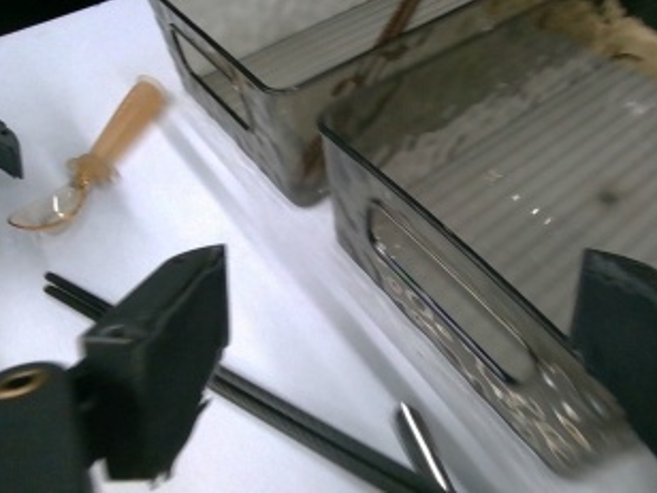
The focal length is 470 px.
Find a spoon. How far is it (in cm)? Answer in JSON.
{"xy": [50, 210], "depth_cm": 26.0}
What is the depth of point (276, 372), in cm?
20.0
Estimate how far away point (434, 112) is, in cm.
22.9
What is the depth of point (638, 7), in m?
0.294
